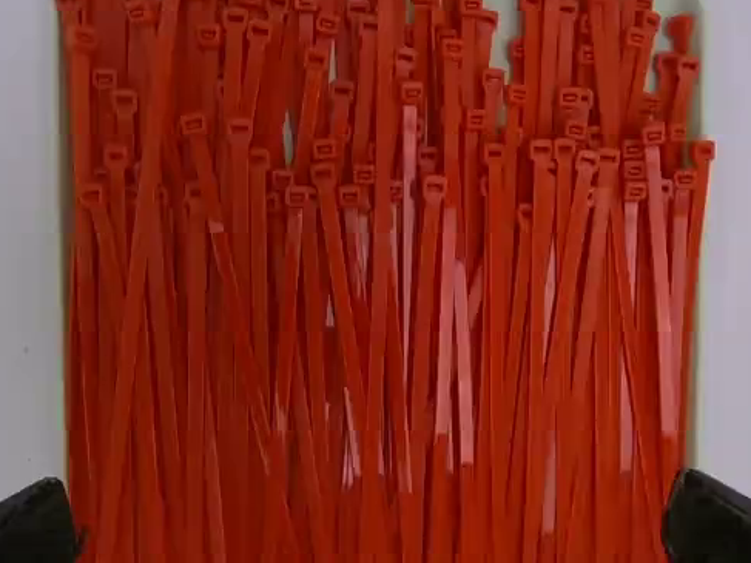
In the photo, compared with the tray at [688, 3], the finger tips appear lower.
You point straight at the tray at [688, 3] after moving 13.9 cm to the right and 7.0 cm up.
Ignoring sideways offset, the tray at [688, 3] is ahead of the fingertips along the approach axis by 21.6 cm.
